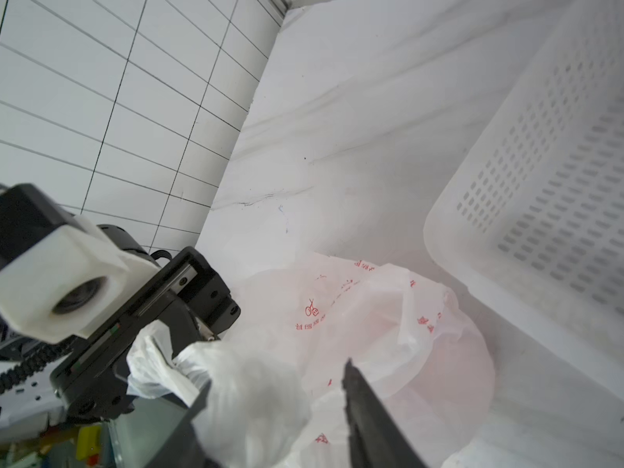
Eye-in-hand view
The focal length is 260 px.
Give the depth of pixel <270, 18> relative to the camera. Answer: I'd estimate 0.669 meters.
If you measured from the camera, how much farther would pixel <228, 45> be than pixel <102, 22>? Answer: Pixel <228, 45> sits 0.174 meters further back.
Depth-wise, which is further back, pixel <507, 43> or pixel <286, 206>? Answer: Pixel <286, 206> is the farther one.
